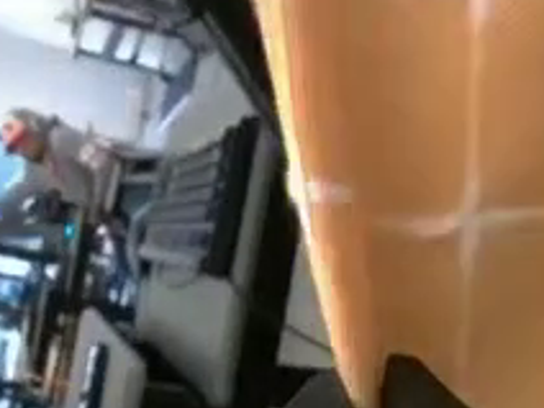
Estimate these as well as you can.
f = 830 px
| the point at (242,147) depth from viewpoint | 80.1 centimetres. |
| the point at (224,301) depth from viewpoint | 80.0 centimetres. |
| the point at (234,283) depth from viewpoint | 77.6 centimetres. |
